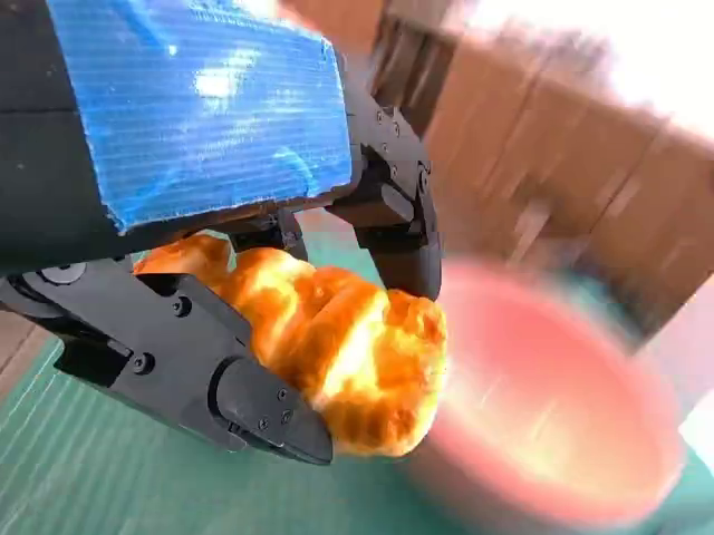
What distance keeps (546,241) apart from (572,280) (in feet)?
0.72

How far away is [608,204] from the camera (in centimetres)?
165.2

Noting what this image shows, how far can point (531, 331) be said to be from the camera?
1.200 ft

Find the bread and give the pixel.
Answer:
[336, 347]

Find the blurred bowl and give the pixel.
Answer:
[547,414]

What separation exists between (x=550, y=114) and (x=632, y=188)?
0.50 m

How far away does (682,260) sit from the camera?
1.44 meters

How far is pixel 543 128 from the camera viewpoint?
6.209 feet

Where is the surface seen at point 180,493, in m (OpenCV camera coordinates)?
(-0.103, 0.131, 0.255)

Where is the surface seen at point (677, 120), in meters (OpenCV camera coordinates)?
(1.129, -0.524, 1.518)

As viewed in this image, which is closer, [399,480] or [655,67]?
[399,480]

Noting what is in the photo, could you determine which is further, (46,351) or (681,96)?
(681,96)

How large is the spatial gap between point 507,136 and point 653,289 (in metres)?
0.95

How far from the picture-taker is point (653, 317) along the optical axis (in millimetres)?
1514

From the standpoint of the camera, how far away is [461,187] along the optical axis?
92.10 inches

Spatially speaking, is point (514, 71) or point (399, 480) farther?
point (514, 71)

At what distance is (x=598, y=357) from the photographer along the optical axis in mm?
338

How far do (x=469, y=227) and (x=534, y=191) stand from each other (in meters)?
0.41

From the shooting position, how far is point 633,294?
1580 millimetres
